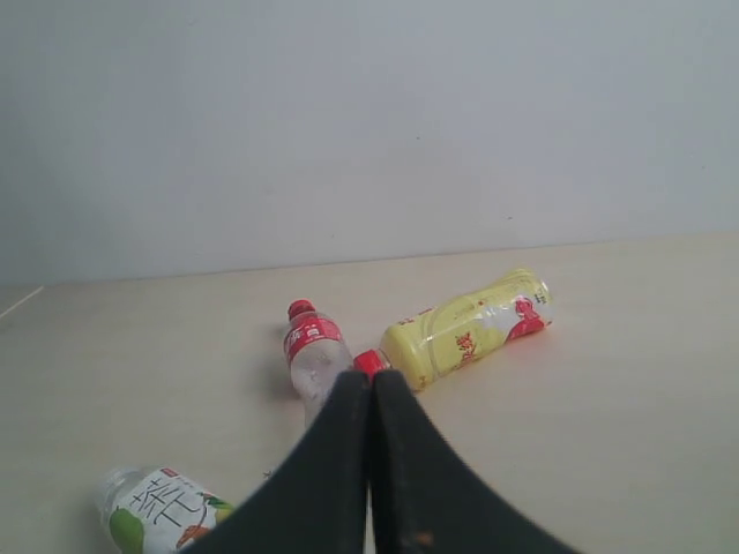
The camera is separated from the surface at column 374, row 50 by sixty-five centimetres.
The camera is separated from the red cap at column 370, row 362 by fifty-one centimetres.
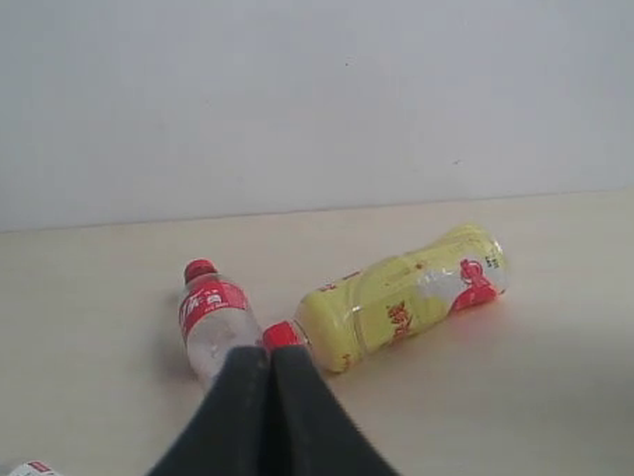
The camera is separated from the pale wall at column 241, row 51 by seventy-one centimetres.
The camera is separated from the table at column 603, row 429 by forty-four centimetres.
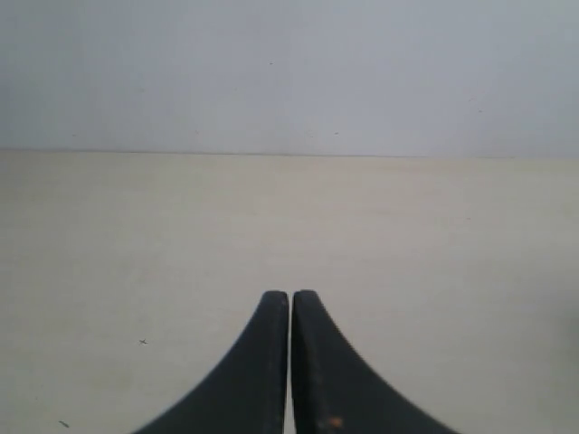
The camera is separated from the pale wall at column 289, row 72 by sixty-five centimetres.
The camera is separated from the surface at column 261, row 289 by fifty-four centimetres.
